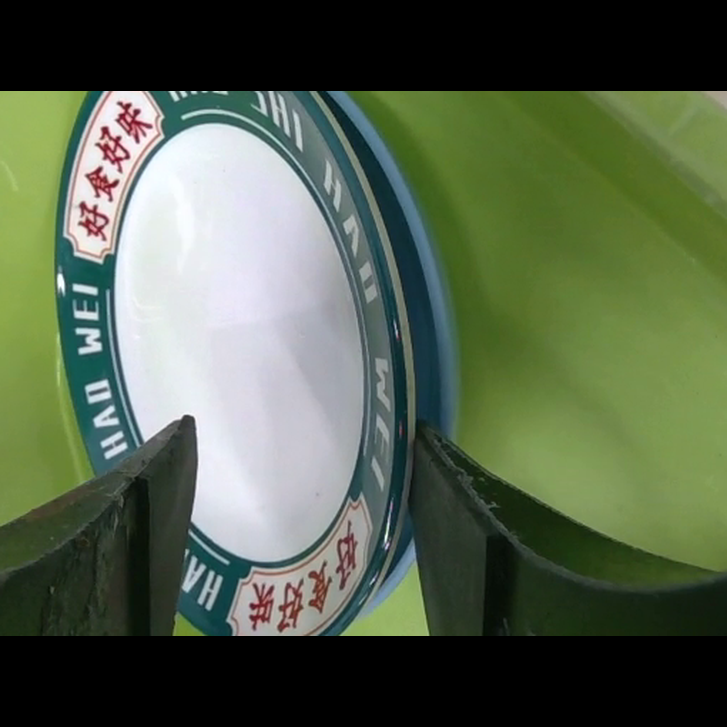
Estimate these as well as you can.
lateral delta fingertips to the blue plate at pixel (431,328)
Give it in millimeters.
right by 31 millimeters
